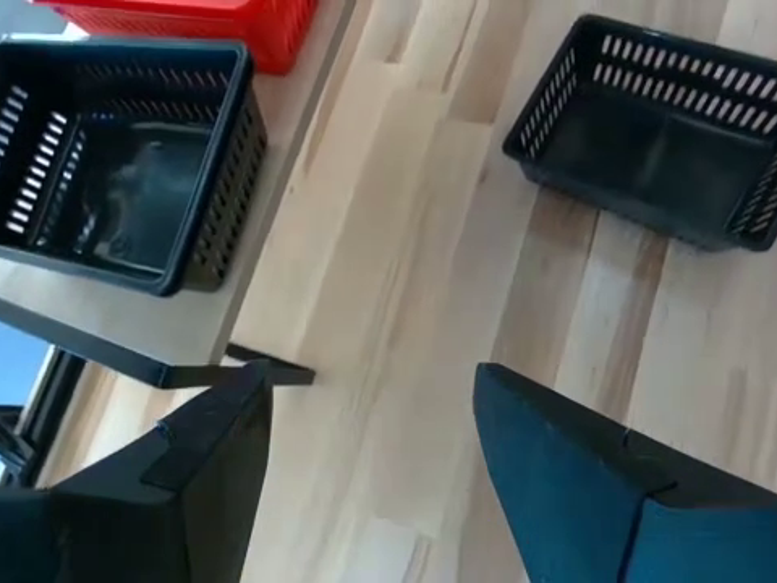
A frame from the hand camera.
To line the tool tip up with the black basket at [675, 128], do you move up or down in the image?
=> Up.
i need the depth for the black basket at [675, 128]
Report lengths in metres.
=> Roughly 0.360 meters.
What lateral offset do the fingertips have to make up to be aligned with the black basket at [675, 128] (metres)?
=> 0.225 meters right.
